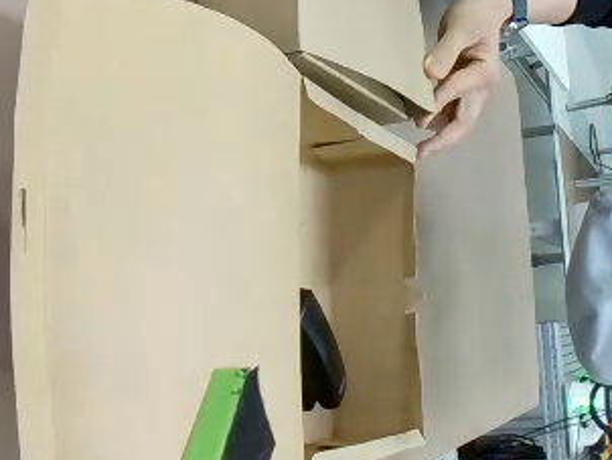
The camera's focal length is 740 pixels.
Please report the distance between the lens and pixel (367, 363). Give it in inches. Round it. Answer in JSON. Answer: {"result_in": 24}
Do you think pixel (274, 150) or pixel (138, 381) is closer to the camera? Answer in JSON. Answer: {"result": "pixel (138, 381)"}
Which is closer: pixel (426, 333), pixel (337, 65)? Answer in JSON. Answer: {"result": "pixel (337, 65)"}
How far from the camera would you say pixel (148, 128) is in inches? Round it. Answer in JSON. Answer: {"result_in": 13}
